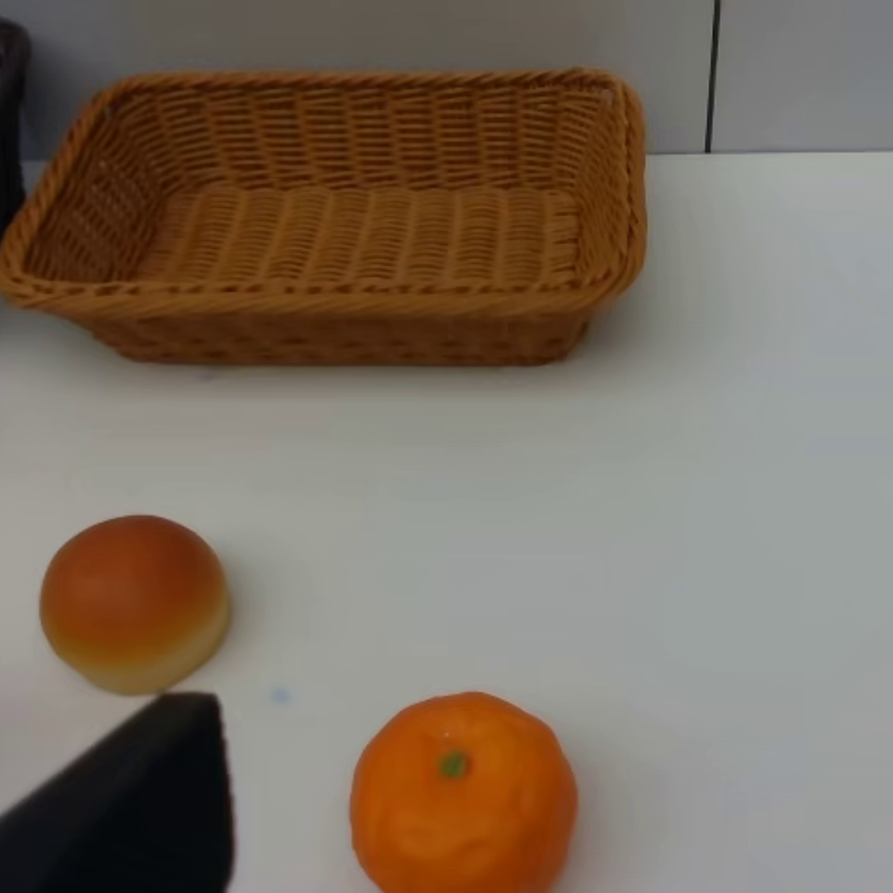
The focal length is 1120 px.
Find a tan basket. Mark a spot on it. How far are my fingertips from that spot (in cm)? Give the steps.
Where the fingertips would meet: at (608, 743), depth ≈ 12.0 cm
Tan basket: at (218, 218), depth ≈ 62.0 cm
Forward = object depth - fingertip depth = 62.0 - 12.0 = 50.0 cm
Right of the fingertips ≈ -19.5 cm
Down from the fingertips ≈ -16.1 cm
Total distance = √(forward² + right² + down²) = √(50.0² + (-19.5)² + (-16.1)²) = 56.0 cm
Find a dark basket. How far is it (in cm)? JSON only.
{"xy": [2, 112], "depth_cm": 55.4}
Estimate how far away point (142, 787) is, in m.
0.105
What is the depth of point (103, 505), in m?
0.494
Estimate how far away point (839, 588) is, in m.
0.449
